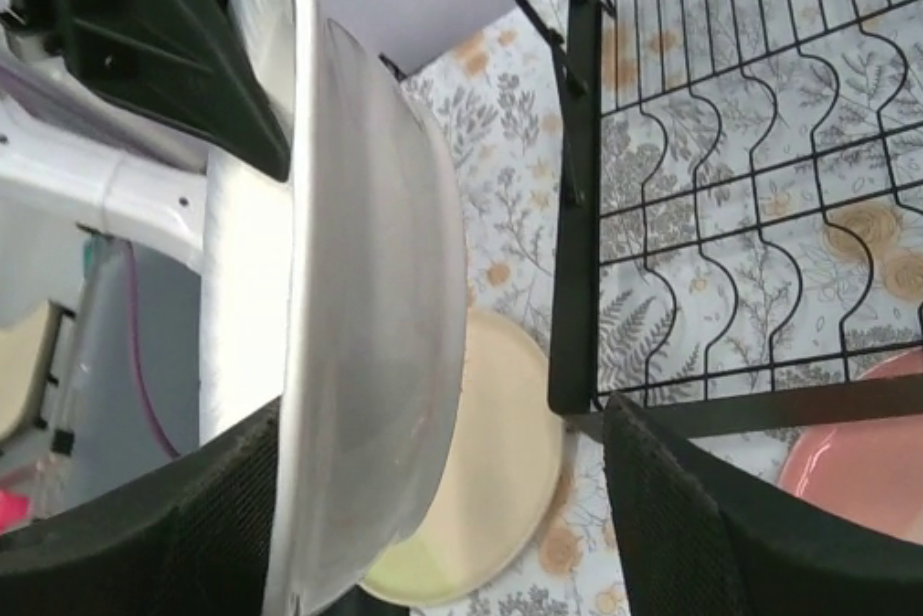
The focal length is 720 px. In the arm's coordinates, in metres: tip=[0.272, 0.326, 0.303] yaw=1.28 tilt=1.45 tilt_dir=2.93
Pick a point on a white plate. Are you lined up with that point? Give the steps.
White plate: at (366, 308)
Where the gripper would land, going straight down: (781, 609)
Offset right in the picture ~ 0.003 m
Offset up in the picture ~ 0.006 m
Picture right, in the arm's axes = (cos(yaw), sin(yaw)) = (cos(1.28), sin(1.28)) = (0.287, 0.958)
Picture up, in the arm's axes = (-sin(yaw), cos(yaw)) = (-0.958, 0.287)
Move = offset right * picture right + offset up * picture up = 0.003 * (0.287, 0.958) + 0.006 * (-0.958, 0.287) = (-0.005, 0.005) m
New position = tip + move = (0.272, 0.326) + (-0.005, 0.005) = (0.267, 0.331) m
Length of the move = sqrt((-0.005)**2 + 0.005**2) = 0.007 m
Lined up (within 0.02 m)? 0.007 < 0.02, so yes
